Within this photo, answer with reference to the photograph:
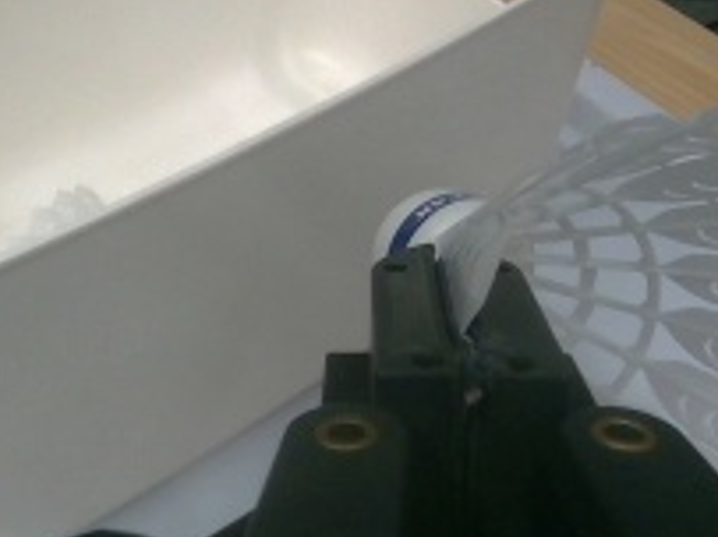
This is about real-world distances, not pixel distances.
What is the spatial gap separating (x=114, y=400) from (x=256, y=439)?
0.274 feet

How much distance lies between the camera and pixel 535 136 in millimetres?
250

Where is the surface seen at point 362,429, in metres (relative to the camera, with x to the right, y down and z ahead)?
(0.000, 0.016, 0.075)

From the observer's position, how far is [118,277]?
166mm

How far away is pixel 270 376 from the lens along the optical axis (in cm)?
25.1

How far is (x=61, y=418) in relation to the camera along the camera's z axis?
0.20 metres

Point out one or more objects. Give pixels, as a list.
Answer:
- white plastic shuttlecock [709, 273]

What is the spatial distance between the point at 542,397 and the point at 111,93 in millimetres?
311

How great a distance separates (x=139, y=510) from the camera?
0.860 feet

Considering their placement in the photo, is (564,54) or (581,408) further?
(564,54)

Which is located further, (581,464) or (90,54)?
(90,54)

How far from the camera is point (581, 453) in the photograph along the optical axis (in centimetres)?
6.9

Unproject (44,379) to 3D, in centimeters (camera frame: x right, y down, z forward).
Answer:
(-7.3, 2.6, 17.8)

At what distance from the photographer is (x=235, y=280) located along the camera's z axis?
7.67 inches

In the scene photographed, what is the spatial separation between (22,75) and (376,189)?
190mm

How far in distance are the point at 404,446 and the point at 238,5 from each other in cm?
32.3

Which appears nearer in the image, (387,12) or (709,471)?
(709,471)

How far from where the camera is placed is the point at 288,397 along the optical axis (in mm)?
272
